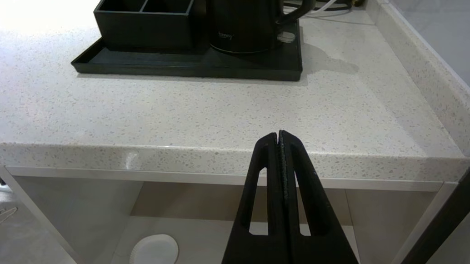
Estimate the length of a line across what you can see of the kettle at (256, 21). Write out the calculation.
True span: about 14.5 cm
Edge pixels: (206, 21), (295, 21)
Apparent span = 295 - 206 = 89 px
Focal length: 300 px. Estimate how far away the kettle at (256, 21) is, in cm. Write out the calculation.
Depth = focal length * true span / apparent span = 300 * 14.5 / 89 = 48.9 cm
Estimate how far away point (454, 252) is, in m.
0.400
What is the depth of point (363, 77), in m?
0.443
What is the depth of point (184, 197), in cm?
75.7
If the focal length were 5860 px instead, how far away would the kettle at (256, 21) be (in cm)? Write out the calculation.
Depth = focal length * true span / apparent span = 5860 * 14.5 / 89 = 954.7 cm
